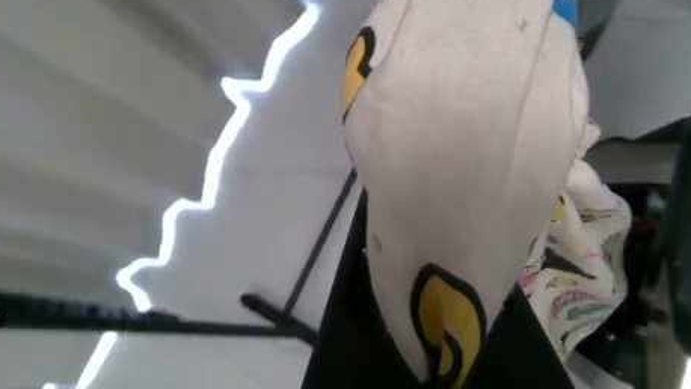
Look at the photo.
What is the distance between the camera and the spot at pixel x=74, y=44, in m?
0.904 m
What's the distance to the spot at pixel x=673, y=95 from the camera position, in m?
1.088 m
Please compute the straight-line distance between the spot at pixel x=100, y=180 and the spot at pixel x=157, y=151. In m, please.
0.137 m
Work out how far the spot at pixel x=652, y=82 is from the camera's viewpoint. In m, please.
1.112 m
How do the spot at pixel x=100, y=180 and the spot at pixel x=305, y=183 compare, which is closer to the camera?
the spot at pixel x=100, y=180
Would the spot at pixel x=157, y=151 be more than 0.7 m from the camera in this shot? Answer yes or no.
yes
Range to the spot at pixel x=85, y=374, in m?
1.251 m
